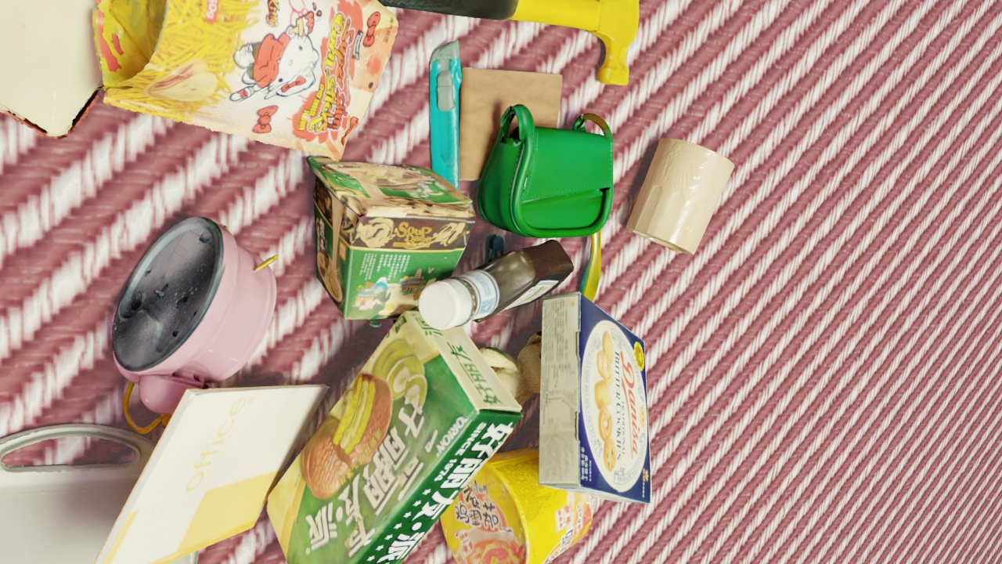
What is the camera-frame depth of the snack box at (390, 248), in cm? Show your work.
Edge pixels: (314, 222), (474, 222)
Physical size parallel to the image plane ~ 13.2 cm
Size in pixels = 474 - 314 = 160 px
Focal length ~ 720 px
Depth = focal length * physical size / size in pixels = 720 * 13.2 / 160 = 59.4 cm
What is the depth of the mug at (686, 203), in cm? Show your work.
Edge pixels: (699, 145), (658, 244)
Physical size parallel to the image plane ~ 11.9 cm
Size in pixels = sqrt((699 - 658)**2 + (244 - 145)**2) = 107 px
Depth = focal length * physical size / size in pixels = 720 * 11.9 / 107 = 80.1 cm
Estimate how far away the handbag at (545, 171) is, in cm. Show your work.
Edge pixels: (479, 180), (613, 180)
Physical size parallel to the image plane ~ 12.6 cm
Size in pixels = 613 - 479 = 134 px
Depth = focal length * physical size / size in pixels = 720 * 12.6 / 134 = 67.7 cm
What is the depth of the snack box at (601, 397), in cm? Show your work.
Edge pixels: (584, 296), (584, 493)
Physical size parallel to the image plane ~ 19.9 cm
Size in pixels = 493 - 296 = 197 px
Depth = focal length * physical size / size in pixels = 720 * 19.9 / 197 = 72.7 cm
